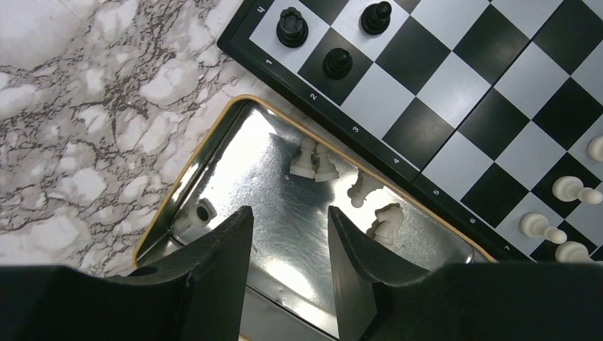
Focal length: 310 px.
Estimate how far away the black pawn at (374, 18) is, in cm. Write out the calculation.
True size ≈ 1.5 cm
Opposite edges: (360, 18), (390, 18)
Size in pixels = 390 - 360 = 30 px
Distance from the camera = focal length · true size / size in pixels = 310 · 1.5 / 30 = 15.5 cm
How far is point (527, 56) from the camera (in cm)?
17.4
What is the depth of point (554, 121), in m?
0.182
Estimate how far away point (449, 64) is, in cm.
17.4
